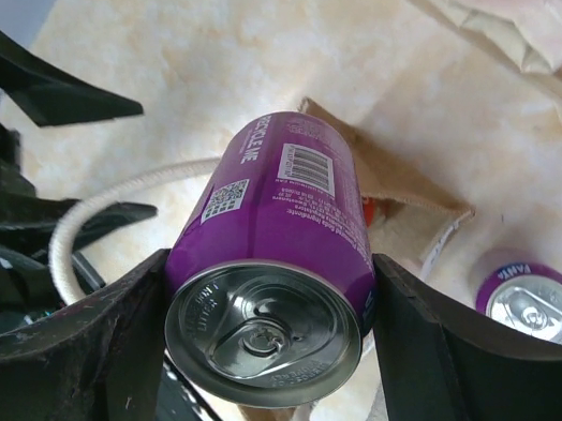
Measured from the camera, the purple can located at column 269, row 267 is ten centimetres away.
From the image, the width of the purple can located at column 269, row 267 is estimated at six centimetres.
